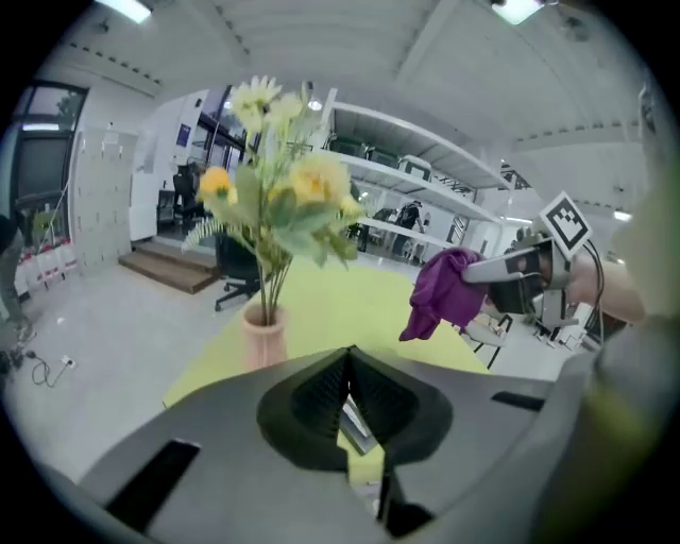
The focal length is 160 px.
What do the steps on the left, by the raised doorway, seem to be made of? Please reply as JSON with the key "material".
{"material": "wood"}
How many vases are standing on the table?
Just one.
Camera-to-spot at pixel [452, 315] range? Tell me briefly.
Approximately 20.2 cm.
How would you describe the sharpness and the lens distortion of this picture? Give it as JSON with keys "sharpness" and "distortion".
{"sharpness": "somewhat soft", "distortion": "strong fisheye curve with dark corners"}
